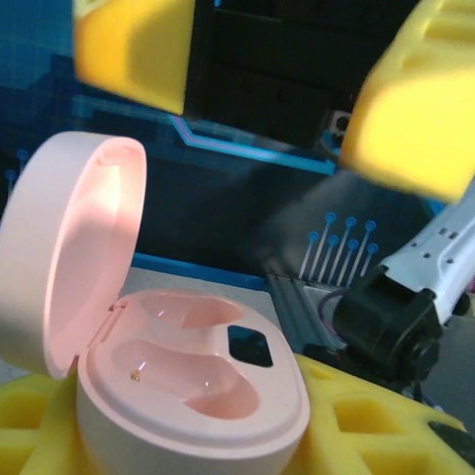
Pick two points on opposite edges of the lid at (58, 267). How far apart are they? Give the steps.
Physical span ~ 4.1 cm
Edge pixels: (29, 369), (96, 135)
Span in the image = sqrt((96 - 29)**2 + (369 - 135)**2) = 243 px
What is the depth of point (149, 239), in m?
0.69
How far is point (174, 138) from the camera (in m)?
0.63
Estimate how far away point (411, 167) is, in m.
0.08
